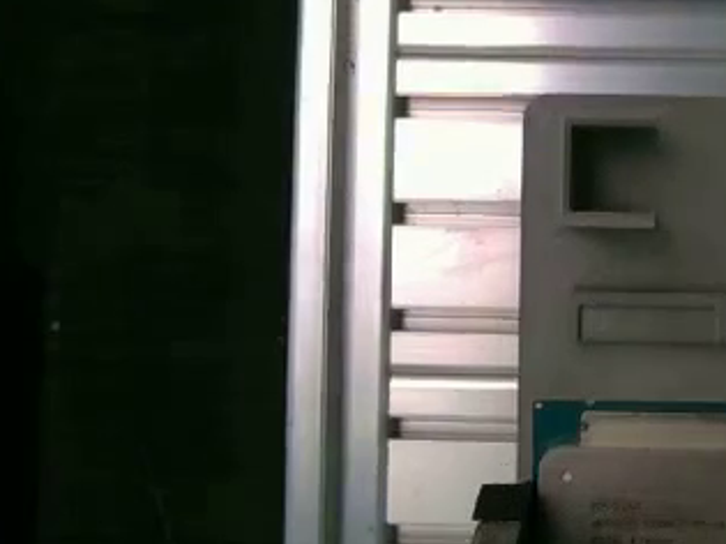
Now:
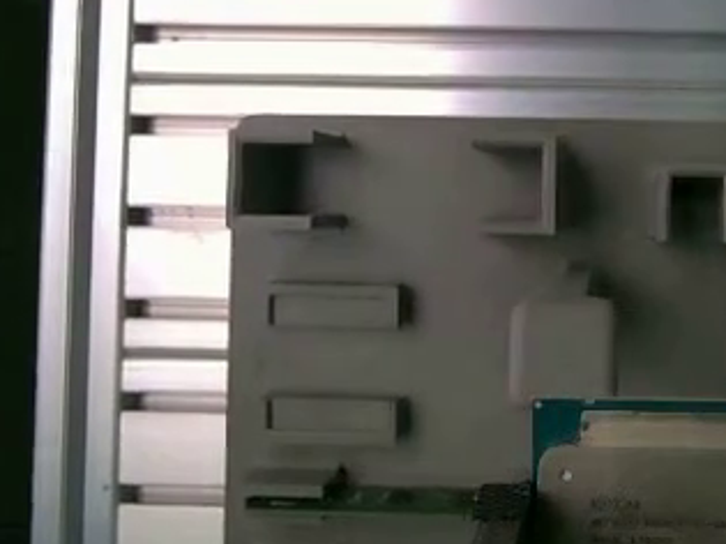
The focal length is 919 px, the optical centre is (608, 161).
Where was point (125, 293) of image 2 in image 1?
[391, 302]
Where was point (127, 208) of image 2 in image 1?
[392, 203]
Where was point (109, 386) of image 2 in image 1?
[373, 410]
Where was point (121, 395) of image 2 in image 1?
[386, 420]
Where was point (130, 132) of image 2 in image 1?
[395, 115]
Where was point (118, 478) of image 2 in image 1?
[385, 517]
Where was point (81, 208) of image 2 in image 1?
[337, 203]
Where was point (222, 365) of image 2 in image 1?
[505, 385]
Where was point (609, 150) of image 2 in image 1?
out of view
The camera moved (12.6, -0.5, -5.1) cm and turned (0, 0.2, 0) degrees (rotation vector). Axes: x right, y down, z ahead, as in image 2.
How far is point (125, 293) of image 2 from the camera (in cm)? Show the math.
Same point in image 1: (391, 302)
Lens distortion: small
Without the rotation = (391, 302) rotated by (0, -0.2, 0) degrees = (388, 302)
Shift in x = 388 - 125 = 263 px
Pixels from centre = 388 - 608 = -220 px
Depth = (focal length × move right - pixels from centre × move ahead) / shift = (919 × 12.6 - (-220) × (-5.1)) / 263 = (11579.4 - 1122) / 263 = 10457.4 / 263 = 39.8 cm
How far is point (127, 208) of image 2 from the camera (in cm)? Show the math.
Same point in image 1: (392, 203)
Lens distortion: small
Without the rotation = (392, 203) rotated by (0, -0.2, 0) degrees = (389, 203)
Shift in x = 389 - 127 = 262 px
Pixels from centre = 389 - 608 = -219 px
Depth = (focal length × move right - pixels from centre × move ahead) / shift = (919 × 12.6 - (-219) × (-5.1)) / 262 = (11579.4 - 1116.9) / 262 = 10462.5 / 262 = 39.9 cm
